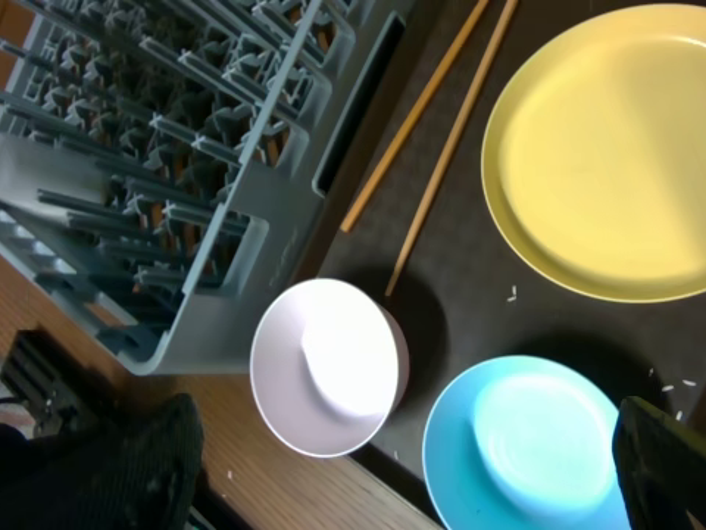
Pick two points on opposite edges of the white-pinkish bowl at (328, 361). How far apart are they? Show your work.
Physical size ≈ 11.2 cm
Edge pixels: (261, 324), (389, 413)
Size in pixels = sqrt((389 - 261)^2 + (413 - 324)^2) = 156 px
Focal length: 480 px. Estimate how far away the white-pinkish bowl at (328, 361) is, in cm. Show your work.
Distance = focal length * physical size / size in pixels = 480 * 11.2 / 156 = 34.5 cm
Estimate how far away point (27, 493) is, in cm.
6.0
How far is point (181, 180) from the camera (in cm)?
44.8
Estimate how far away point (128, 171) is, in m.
0.465
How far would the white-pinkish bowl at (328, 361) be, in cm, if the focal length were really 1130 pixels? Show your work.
Distance = focal length * physical size / size in pixels = 1130 * 11.2 / 156 = 81.1 cm
